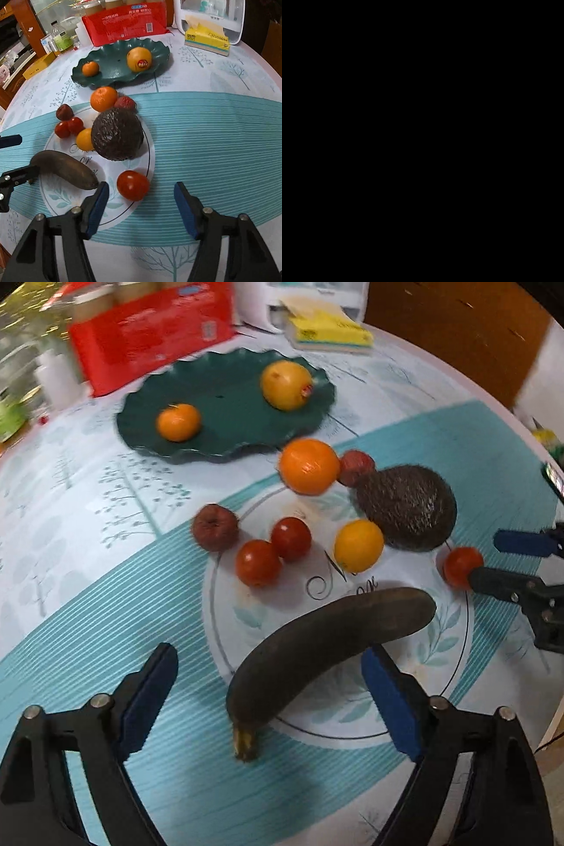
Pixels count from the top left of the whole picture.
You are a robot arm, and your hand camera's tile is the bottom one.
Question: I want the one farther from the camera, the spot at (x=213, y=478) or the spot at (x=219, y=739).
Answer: The spot at (x=213, y=478)

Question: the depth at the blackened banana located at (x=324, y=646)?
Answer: Around 5.1 inches

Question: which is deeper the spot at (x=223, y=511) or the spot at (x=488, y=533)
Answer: The spot at (x=488, y=533)

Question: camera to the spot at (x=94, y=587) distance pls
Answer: Around 6.5 inches

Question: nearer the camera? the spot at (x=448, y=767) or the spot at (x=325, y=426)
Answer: The spot at (x=448, y=767)

